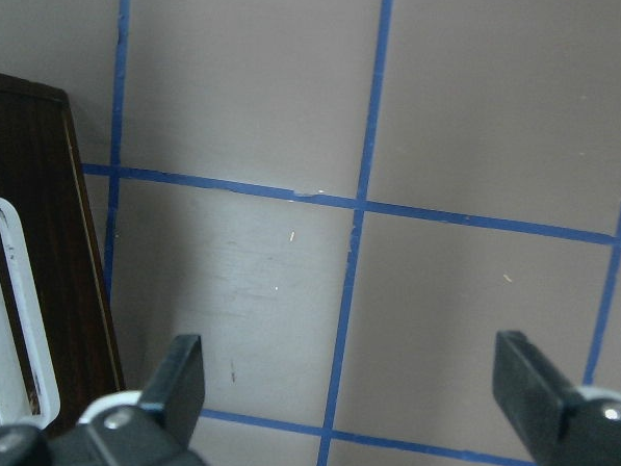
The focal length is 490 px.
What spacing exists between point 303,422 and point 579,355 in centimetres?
27.5

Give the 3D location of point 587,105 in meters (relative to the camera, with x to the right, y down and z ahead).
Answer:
(0.242, -0.111, 0.422)

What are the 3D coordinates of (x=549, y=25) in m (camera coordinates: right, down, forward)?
(0.205, -0.178, 0.414)

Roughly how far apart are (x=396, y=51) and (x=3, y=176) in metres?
0.33

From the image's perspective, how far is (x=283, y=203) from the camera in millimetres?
459

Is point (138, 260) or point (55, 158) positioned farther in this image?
point (138, 260)

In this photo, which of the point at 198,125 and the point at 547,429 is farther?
the point at 198,125

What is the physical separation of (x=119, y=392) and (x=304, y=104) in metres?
0.34

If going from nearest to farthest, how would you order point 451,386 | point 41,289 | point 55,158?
point 41,289 < point 55,158 < point 451,386

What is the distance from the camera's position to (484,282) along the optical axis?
45.5cm

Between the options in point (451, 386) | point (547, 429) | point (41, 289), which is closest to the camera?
point (547, 429)

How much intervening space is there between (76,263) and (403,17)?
0.36 metres

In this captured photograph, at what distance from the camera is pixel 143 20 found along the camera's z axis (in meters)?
0.44

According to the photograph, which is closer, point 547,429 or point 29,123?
point 547,429

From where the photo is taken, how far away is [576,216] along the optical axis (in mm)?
439

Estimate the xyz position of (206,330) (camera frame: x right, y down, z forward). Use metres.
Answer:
(-0.103, 0.097, 0.486)

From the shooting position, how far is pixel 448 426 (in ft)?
1.58

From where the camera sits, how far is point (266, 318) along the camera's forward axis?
479 millimetres

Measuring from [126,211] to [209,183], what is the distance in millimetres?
87

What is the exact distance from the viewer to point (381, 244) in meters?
0.46

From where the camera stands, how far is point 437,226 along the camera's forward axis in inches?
17.73

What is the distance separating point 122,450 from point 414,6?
1.396 ft

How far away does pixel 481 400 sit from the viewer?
0.47m
